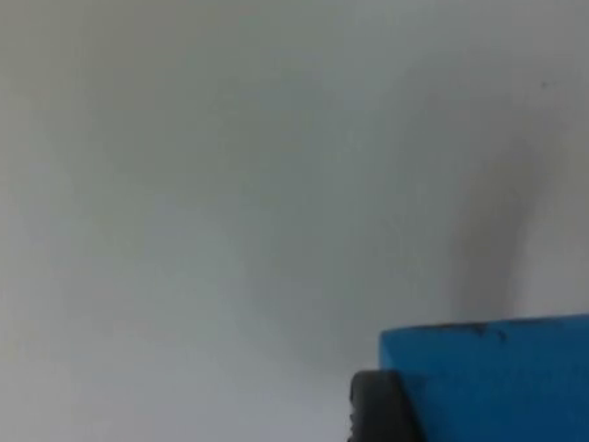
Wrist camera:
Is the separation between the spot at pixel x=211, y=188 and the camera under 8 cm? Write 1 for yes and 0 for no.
0

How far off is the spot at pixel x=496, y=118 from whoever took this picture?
17.5 cm

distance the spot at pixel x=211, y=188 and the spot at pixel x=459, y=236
5.6 cm

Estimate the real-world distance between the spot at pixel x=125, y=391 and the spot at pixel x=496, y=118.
10.2 cm

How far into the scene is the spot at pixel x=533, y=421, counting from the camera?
10.4 cm

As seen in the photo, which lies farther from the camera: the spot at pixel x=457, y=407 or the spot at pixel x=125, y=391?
The spot at pixel x=125, y=391

